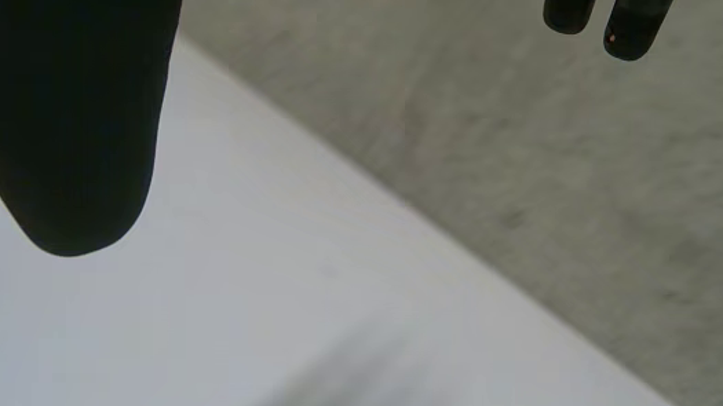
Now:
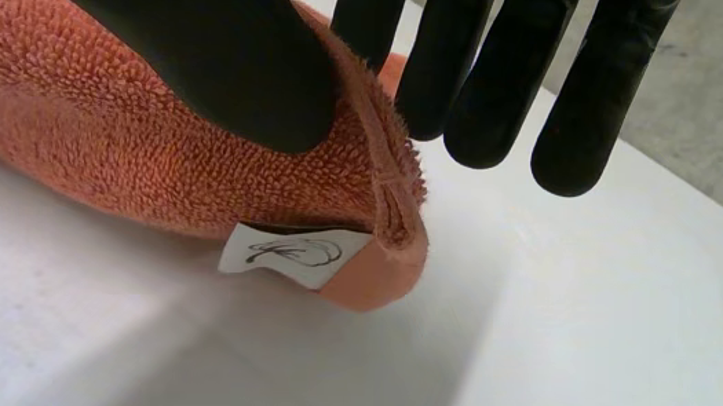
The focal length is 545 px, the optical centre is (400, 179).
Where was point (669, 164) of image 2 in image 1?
[677, 400]
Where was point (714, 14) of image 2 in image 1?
[711, 271]
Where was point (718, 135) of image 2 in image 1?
[721, 379]
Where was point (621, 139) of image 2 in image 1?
[630, 372]
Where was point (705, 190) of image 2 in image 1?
out of view
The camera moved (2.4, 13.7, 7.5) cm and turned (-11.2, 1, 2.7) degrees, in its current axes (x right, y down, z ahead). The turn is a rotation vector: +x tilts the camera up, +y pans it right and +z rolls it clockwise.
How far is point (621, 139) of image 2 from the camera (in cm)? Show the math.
Same point in image 1: (630, 372)
Lens distortion: small
Corrected for the turn = (630, 372) rotated by (11.2, -1, -2.7) degrees = (615, 248)
Shift in y = 248 - 139 = 109 px
Pixels from centre = 248 - 179 = 69 px
Depth = (focal length * move down - pixels from centre * move ahead) / shift = (545 * 13.7 - 69 * 7.5) / 109 = (7466.5 - 517.5) / 109 = 6949 / 109 = 63.8 cm
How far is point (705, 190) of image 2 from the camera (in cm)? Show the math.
Same point in image 1: out of view, so can't triangulate
Estimated depth ≈ 61.1 cm
